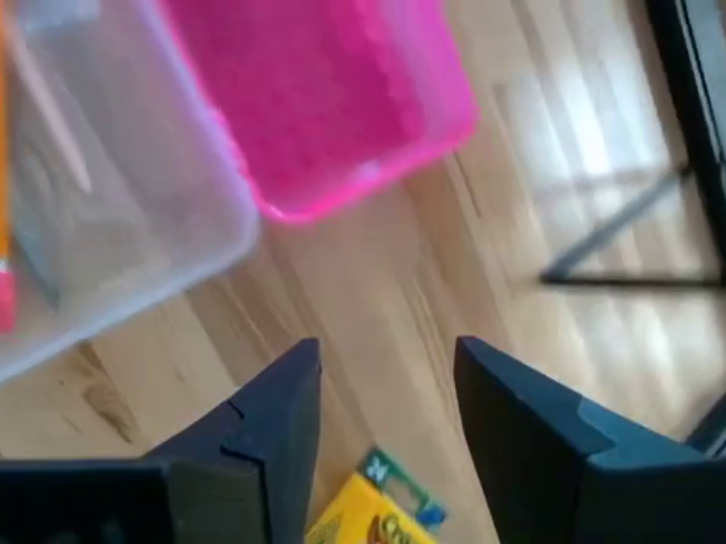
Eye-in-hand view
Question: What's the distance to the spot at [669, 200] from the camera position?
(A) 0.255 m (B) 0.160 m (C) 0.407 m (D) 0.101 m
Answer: C

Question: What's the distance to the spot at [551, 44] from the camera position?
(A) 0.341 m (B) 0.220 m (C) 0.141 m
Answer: A

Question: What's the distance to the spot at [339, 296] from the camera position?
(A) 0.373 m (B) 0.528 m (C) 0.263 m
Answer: C

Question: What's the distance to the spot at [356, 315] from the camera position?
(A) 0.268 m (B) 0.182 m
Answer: A

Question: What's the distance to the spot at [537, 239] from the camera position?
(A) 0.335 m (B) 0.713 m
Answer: A

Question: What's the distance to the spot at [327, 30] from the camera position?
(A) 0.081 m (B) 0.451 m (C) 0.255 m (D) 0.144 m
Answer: C

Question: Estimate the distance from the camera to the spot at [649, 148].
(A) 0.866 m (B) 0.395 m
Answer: B

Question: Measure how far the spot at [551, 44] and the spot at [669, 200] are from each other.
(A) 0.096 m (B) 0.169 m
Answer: B

